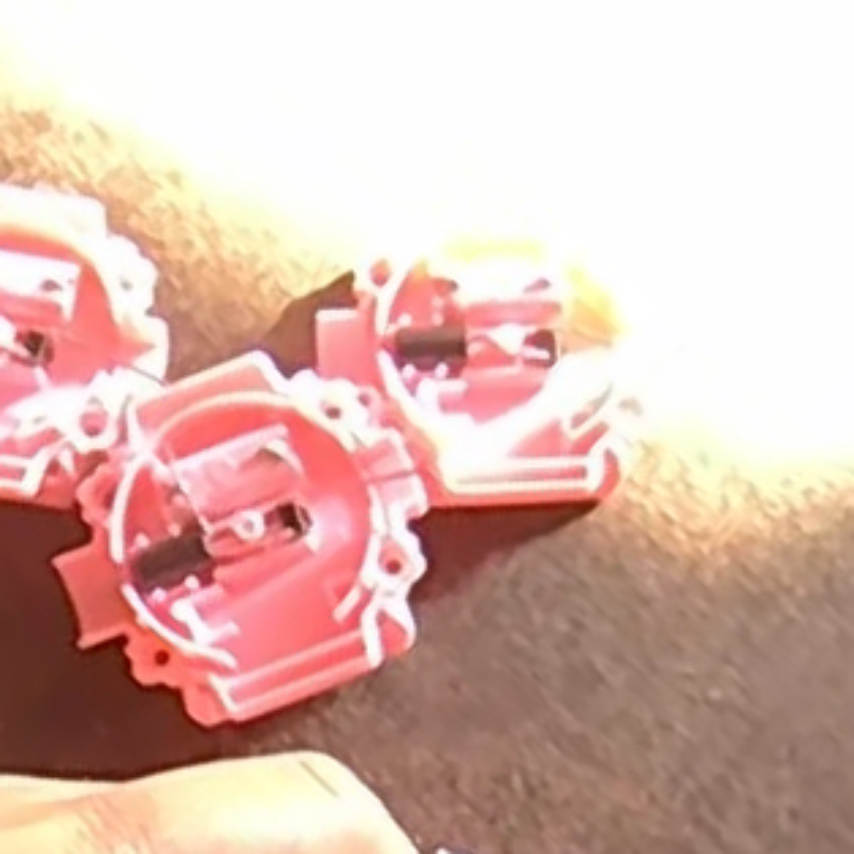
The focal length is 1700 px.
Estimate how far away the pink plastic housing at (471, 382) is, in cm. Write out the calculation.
Edges: (315, 367), (616, 367)
Real size: about 4.9 cm
Apparent size = 616 - 315 = 301 px
Depth = focal length * real size / apparent size = 1700 * 4.9 / 301 = 27.7 cm
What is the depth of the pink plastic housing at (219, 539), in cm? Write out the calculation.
Edges: (246, 354), (246, 723)
Real size: about 5.7 cm
Apparent size = 723 - 354 = 369 px
Depth = focal length * real size / apparent size = 1700 * 5.7 / 369 = 26.3 cm
